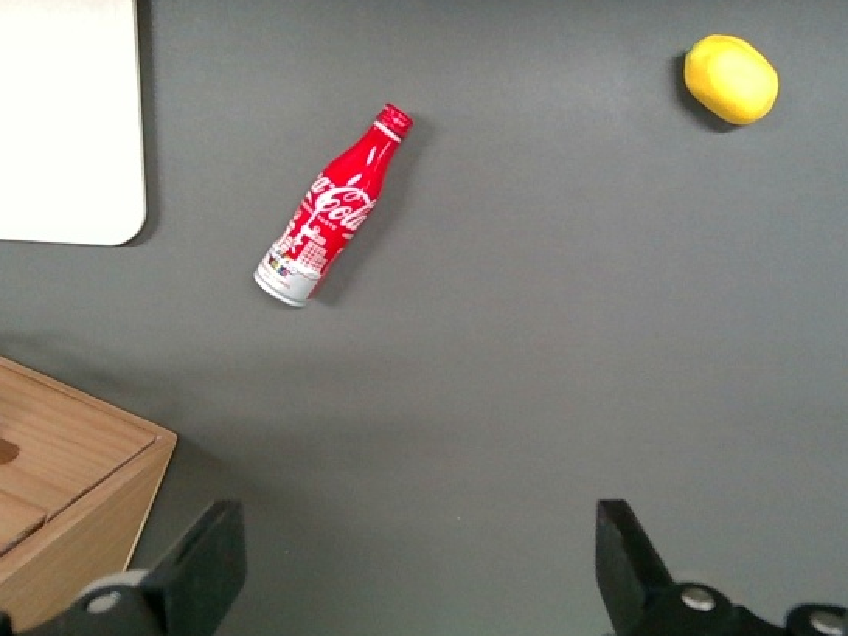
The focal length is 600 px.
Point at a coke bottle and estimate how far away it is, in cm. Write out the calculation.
Pixel: (342, 196)
Opposite edges: (275, 297), (399, 110)
Apparent size = √((399 − 275)² + (297 − 110)²) = 224 px
Actual size ≈ 19.2 cm
Depth = focal length × actual size ÷ apparent size = 600 × 19.2 ÷ 224 = 51.4 cm
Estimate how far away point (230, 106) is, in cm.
52.3
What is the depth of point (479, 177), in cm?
53.0
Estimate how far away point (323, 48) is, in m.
0.51
